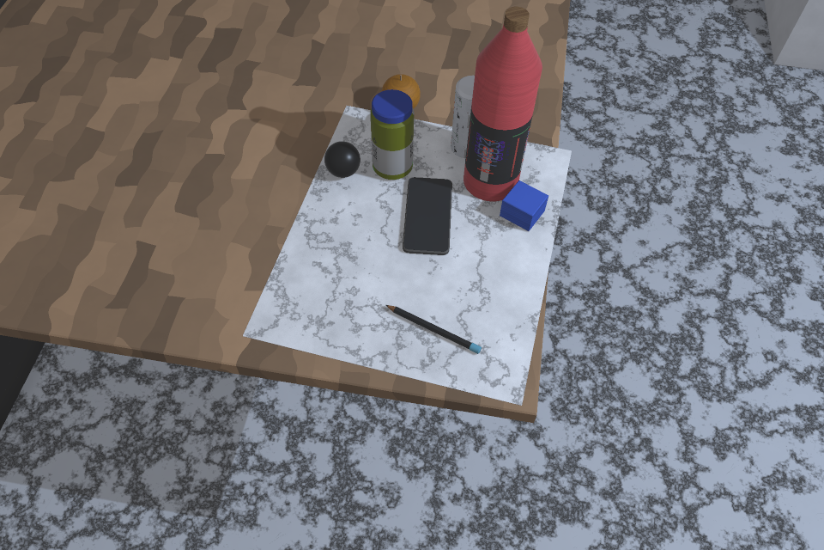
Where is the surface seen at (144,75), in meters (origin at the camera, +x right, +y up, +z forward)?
(-0.472, 0.352, 1.292)

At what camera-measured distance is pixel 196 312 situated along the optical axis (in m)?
1.02

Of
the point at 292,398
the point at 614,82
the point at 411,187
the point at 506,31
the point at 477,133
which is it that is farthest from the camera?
the point at 614,82

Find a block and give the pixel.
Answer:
(524,205)

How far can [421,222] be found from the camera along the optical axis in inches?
43.63

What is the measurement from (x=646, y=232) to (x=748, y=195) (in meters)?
0.33

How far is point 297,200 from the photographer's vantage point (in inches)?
44.84

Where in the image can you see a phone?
(427, 216)

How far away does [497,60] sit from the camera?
941mm

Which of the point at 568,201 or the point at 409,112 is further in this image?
the point at 568,201

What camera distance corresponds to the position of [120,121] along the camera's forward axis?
4.028ft

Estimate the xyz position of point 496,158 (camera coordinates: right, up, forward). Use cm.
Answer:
(12.3, 16.9, 106.3)

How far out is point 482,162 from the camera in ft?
3.54

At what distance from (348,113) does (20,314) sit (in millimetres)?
594

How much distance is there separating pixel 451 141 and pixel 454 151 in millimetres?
17

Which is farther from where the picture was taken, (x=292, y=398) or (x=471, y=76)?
(x=292, y=398)

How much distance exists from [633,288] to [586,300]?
0.13 meters

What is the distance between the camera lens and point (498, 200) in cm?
114.3

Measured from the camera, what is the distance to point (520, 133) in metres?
1.03
